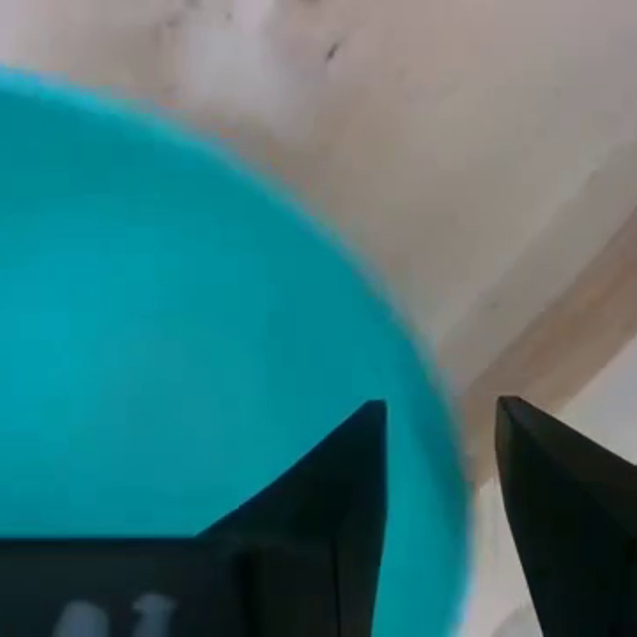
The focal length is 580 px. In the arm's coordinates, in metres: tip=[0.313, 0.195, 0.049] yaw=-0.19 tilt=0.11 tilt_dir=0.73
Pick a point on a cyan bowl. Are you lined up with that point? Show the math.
Cyan bowl: at (80, 319)
Spot straight below the gripper: (411, 346)
Offset right in the image ≈ -0.089 m
Offset up in the image ≈ 0.008 m
Image right, in the arm's axes = (cos(yaw), sin(yaw)) = (cos(-0.19), sin(-0.19)) = (0.982, -0.189)
Image up, in the arm's axes = (-sin(yaw), cos(yaw)) = (0.189, 0.982)
Move = offset right · image right + offset up · image up = -0.089 · (0.982, -0.189) + 0.008 · (0.189, 0.982) = (-0.086, 0.025) m
Goal = tip + move = (0.313, 0.195) + (-0.086, 0.025) = (0.227, 0.220) m
Length of the move = √((-0.086)² + 0.025²) = 0.090 m
Lined up (within 0.02 m)? 0.090 ≥ 0.02, so no
